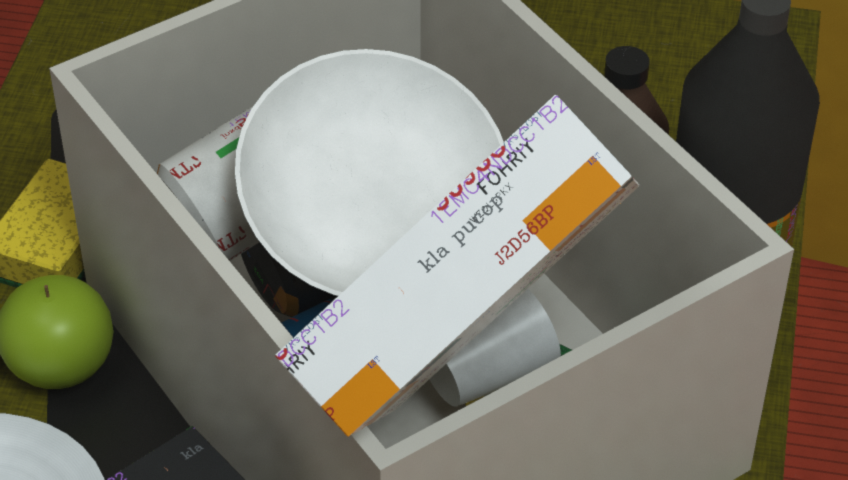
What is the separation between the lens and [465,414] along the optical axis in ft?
3.744

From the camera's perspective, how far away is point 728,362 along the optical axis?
4.176 ft

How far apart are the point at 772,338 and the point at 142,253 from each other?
41.3cm

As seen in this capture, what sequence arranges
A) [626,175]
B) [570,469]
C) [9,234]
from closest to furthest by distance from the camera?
[626,175]
[570,469]
[9,234]

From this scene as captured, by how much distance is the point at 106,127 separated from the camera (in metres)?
1.303

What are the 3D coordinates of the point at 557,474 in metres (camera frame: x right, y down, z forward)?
(0.081, 0.143, 1.234)

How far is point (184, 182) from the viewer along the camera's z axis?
52.11 inches

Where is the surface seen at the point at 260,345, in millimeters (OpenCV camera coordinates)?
(-97, 63, 1203)

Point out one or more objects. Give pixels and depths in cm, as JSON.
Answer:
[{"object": "cup", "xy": [500, 353], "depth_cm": 135.1}]

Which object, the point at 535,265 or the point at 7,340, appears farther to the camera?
the point at 7,340

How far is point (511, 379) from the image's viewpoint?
1365 millimetres

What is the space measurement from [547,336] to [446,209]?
0.297 m

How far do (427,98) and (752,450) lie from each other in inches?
12.77

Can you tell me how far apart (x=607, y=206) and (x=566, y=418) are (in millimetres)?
136

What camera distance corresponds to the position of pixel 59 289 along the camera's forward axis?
4.602ft

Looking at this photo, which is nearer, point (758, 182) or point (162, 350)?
point (758, 182)

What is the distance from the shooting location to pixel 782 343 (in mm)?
1469

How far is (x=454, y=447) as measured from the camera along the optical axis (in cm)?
114.4
